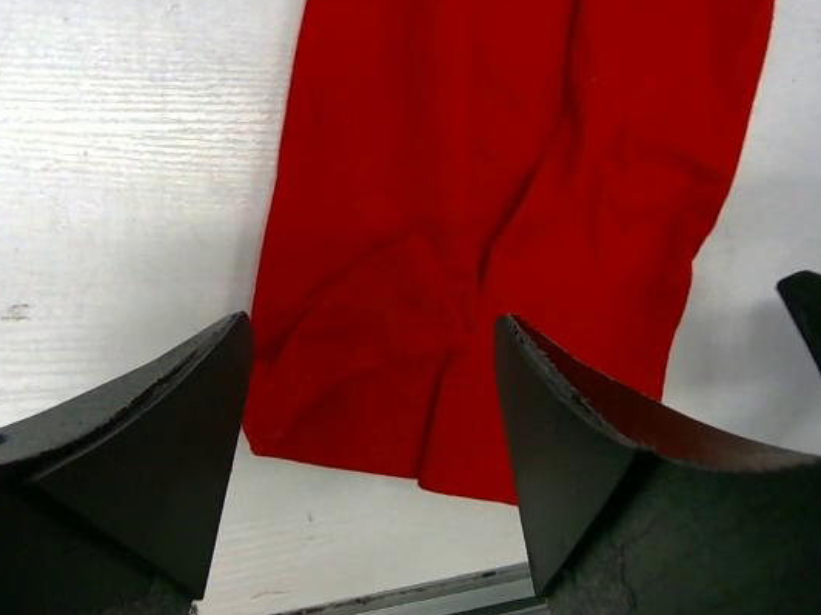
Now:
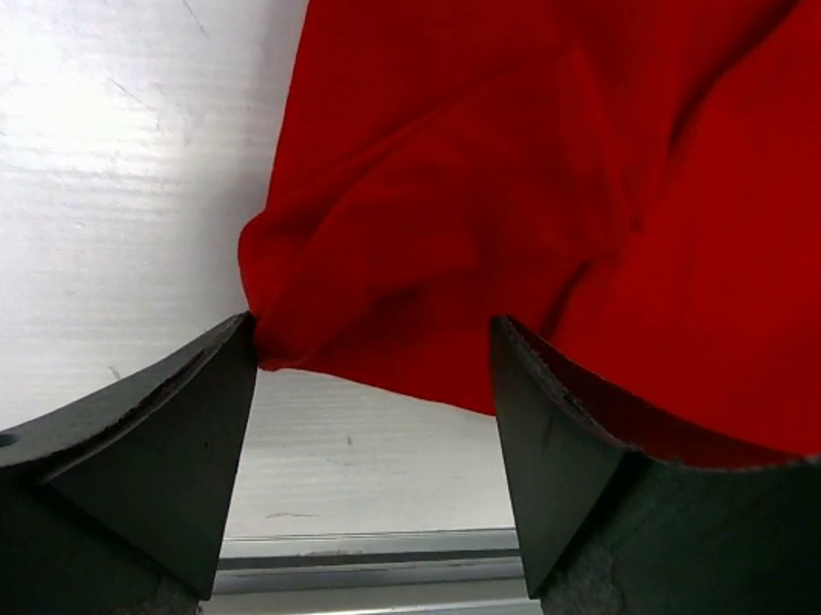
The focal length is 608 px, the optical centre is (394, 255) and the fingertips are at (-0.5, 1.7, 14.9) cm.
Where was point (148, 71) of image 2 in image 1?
[171, 271]
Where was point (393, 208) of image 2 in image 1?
[325, 338]
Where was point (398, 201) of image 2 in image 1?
[328, 333]
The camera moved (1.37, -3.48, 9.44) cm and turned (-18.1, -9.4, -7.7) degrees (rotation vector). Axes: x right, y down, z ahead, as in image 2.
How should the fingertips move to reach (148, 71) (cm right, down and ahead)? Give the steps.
Match in image 1: (171, 271)
Lens distortion: small
With the camera's turn undone = (171, 271) rotated by (18.1, 9.4, 7.7) degrees = (284, 54)
Disparity in x = 284 - 148 = 136 px
Pixels from centre = 284 - 394 = -110 px
Depth = (focal length * move right - pixels from centre * move ahead) / disparity = (608 * 1.37 - (-110) * 9.44) / 136 = (832.96 - (-1038.4)) / 136 = 1871.36 / 136 = 13.8 cm
Right of the camera = (x - centre x) * depth / focal length = (148 - 394) * 13.8 / 608 = -5.6 cm
Down from the camera = (y - centre y) * depth / focal length = (71 - 255) * 13.8 / 608 = -4.2 cm
Offset = (right, down, depth) - fingertips = (-5.6, -4.2, 13.8) - (-0.5, 1.7, 14.9) = (-5.1, -5.9, -1.1) cm
Between the fingers? no
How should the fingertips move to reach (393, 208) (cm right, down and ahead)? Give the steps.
Match in image 1: (325, 338)
Lens distortion: small
With the camera's turn undone = (325, 338) rotated by (18.1, 9.4, 7.7) degrees = (428, 141)
Disparity in y = 141 - 208 = -67 px
Pixels from centre = 141 - 255 = -114 px
Depth = (focal length * move down - pixels from centre * move ahead) / disparity = (608 * (-3.48) - (-114) * 9.44) / (-67) = (-2115.84 - (-1076.16)) / (-67) = -1039.68 / (-67) = 15.5 cm
Right of the camera = (x - centre x) * depth / focal length = (393 - 394) * 15.5 / 608 = 0.0 cm
Down from the camera = (y - centre y) * depth / focal length = (208 - 255) * 15.5 / 608 = -1.2 cm
Offset = (right, down, depth) - fingertips = (0.0, -1.2, 15.5) - (-0.5, 1.7, 14.9) = (0.5, -2.9, 0.6) cm
Between the fingers? no
